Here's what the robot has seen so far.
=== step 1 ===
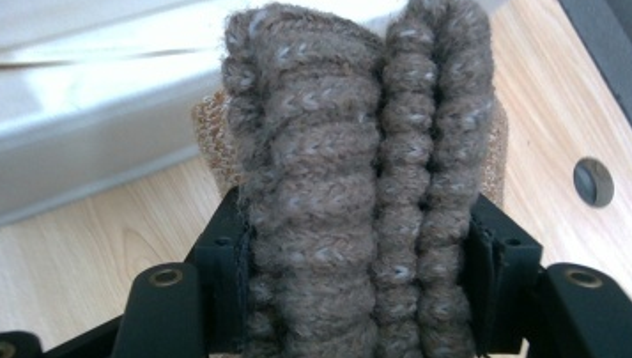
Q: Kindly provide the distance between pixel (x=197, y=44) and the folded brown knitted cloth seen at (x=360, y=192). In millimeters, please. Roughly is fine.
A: Close to 246 mm.
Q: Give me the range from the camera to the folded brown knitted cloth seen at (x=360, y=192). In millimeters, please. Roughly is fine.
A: I'd estimate 72 mm.
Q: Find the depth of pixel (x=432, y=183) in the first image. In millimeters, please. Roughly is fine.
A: 78 mm.
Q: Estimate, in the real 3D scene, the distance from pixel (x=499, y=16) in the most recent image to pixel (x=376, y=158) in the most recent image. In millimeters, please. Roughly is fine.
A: 378 mm or so.
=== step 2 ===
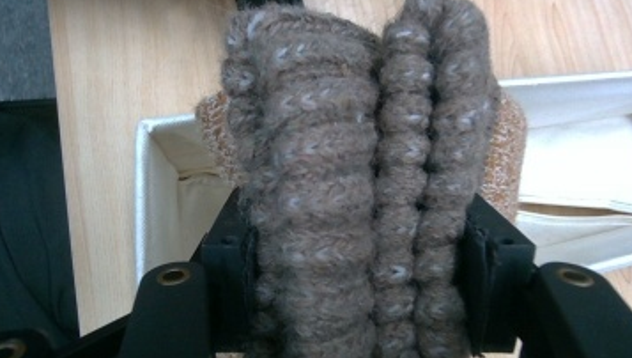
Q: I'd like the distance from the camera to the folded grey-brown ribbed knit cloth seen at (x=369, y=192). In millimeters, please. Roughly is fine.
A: Depth: 74 mm.
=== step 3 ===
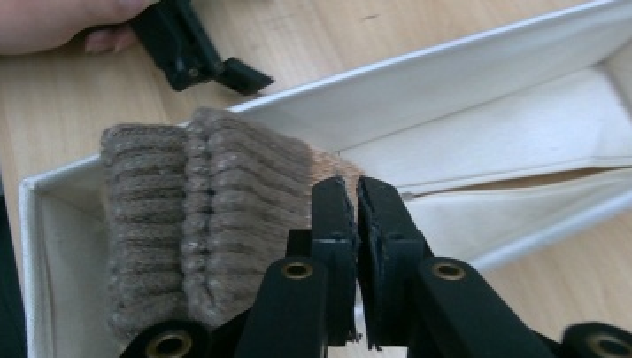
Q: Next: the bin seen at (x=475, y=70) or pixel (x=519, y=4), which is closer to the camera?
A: The bin seen at (x=475, y=70) is in front.
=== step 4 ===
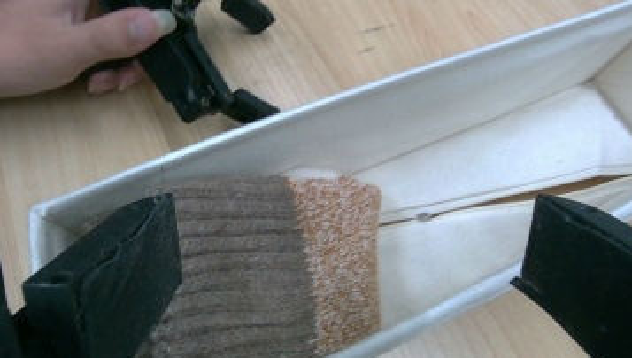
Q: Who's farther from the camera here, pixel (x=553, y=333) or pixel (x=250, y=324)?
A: The more distant is pixel (x=553, y=333).
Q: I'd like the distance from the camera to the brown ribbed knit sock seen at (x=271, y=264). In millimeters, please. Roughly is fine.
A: About 179 mm.
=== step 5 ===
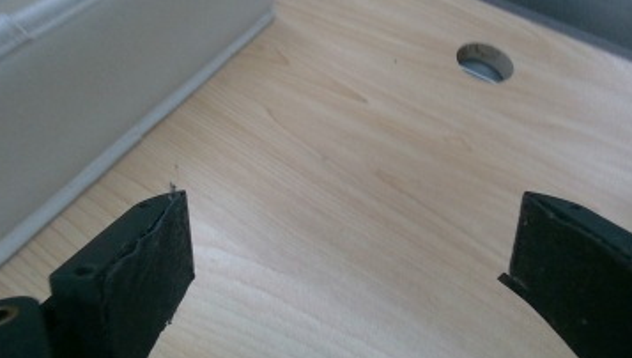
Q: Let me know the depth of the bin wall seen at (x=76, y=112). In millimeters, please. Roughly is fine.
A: 203 mm.
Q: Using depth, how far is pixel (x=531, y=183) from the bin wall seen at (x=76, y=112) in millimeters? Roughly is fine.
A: It's about 286 mm.
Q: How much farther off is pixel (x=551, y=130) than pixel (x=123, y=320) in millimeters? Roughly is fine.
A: By about 227 mm.
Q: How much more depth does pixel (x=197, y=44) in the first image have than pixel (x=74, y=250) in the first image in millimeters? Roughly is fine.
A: Around 42 mm deeper.
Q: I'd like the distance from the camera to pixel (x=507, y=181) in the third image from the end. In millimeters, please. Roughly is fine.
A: 267 mm from the camera.
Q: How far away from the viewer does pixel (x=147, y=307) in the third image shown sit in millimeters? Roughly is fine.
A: Roughly 130 mm from the viewpoint.
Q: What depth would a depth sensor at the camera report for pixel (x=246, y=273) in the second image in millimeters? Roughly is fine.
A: It's about 74 mm away.
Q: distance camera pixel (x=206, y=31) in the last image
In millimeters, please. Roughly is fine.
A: Approximately 262 mm.
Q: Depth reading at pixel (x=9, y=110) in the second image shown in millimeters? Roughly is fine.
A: I'd estimate 365 mm.
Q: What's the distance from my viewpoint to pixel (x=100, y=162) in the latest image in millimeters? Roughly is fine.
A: 233 mm or so.
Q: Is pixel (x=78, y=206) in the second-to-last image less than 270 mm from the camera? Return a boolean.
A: true
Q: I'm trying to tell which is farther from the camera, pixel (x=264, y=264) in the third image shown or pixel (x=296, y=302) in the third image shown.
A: It would be pixel (x=264, y=264) in the third image shown.
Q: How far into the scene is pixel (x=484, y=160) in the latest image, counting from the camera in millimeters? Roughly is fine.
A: Roughly 273 mm from the viewpoint.
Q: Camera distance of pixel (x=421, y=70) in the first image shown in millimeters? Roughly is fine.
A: Roughly 74 mm.
